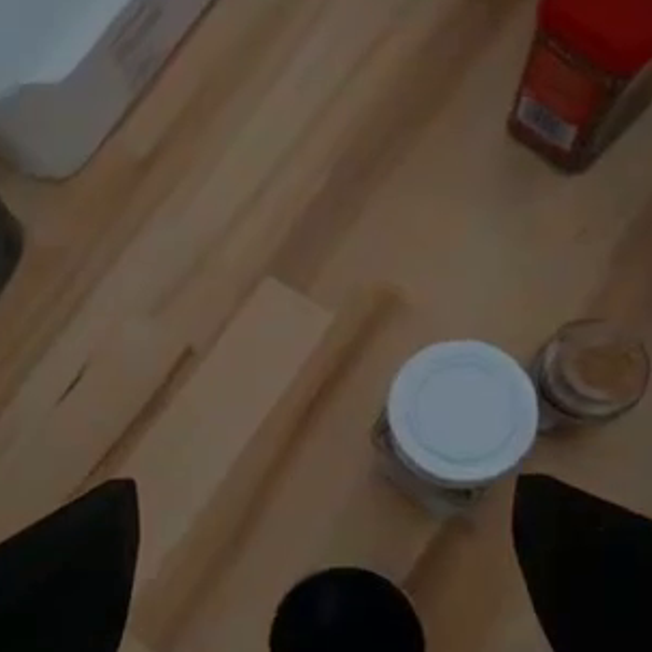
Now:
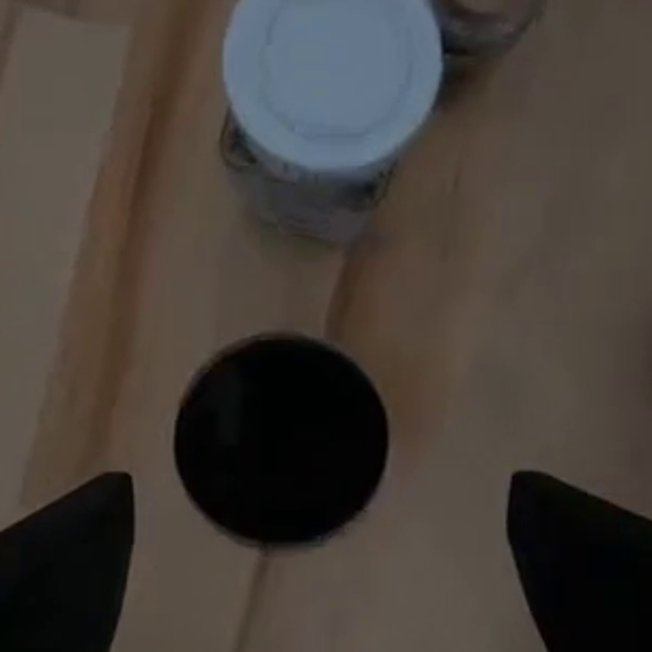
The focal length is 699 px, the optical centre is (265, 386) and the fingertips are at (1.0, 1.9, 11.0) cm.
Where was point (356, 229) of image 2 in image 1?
[452, 513]
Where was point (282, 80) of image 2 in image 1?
[425, 411]
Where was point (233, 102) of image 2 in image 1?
[388, 412]
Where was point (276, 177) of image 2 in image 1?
[402, 463]
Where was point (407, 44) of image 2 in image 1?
[514, 417]
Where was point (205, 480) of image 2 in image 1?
out of view
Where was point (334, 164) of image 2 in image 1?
[443, 473]
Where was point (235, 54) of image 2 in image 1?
[399, 389]
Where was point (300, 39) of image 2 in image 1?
[444, 390]
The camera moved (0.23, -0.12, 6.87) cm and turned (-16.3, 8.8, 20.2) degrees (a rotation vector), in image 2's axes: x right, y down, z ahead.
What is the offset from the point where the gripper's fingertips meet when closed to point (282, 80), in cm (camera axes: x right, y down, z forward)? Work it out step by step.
Same point in image 1: (425, 411)
Lens distortion: small
Corrected for the turn = (425, 411) rotated by (16.3, -8.8, -20.2) degrees = (284, 174)
Disparity in y = 174 - 80 = 94 px
Pixels from centre = 174 - 386 = -212 px
Depth = (focal length * move down - pixels from centre * move ahead) / disparity = (699 * (-0.12) - (-212) * 6.87) / 94 = (-83.88 - (-1456.44)) / 94 = 1372.56 / 94 = 14.6 cm
Right of the camera = (x - centre x) * depth / focal length = (282 - 265) * 14.6 / 699 = 0.4 cm
Down from the camera = (y - centre y) * depth / focal length = (80 - 386) * 14.6 / 699 = -6.4 cm
Offset = (right, down, depth) - fingertips = (0.4, -6.4, 14.6) - (1.0, 1.9, 11.0) = (-0.6, -8.3, 3.6) cm
Between the fingers? no
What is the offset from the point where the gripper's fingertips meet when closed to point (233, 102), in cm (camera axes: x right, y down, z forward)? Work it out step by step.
Same point in image 1: (388, 412)
Lens distortion: small
Corrected for the turn = (388, 412) rotated by (16.3, -8.8, -20.2) degrees = (249, 188)
Disparity in y = 188 - 102 = 86 px
Pixels from centre = 188 - 386 = -198 px
Depth = (focal length * move down - pixels from centre * move ahead) / disparity = (699 * (-0.12) - (-198) * 6.87) / 86 = (-83.88 - (-1360.26)) / 86 = 1276.38 / 86 = 14.8 cm
Right of the camera = (x - centre x) * depth / focal length = (233 - 265) * 14.8 / 699 = -0.7 cm
Down from the camera = (y - centre y) * depth / focal length = (102 - 386) * 14.8 / 699 = -6.0 cm
Offset = (right, down, depth) - fingertips = (-0.7, -6.0, 14.8) - (1.0, 1.9, 11.0) = (-1.7, -7.9, 3.8) cm
Between the fingers? no
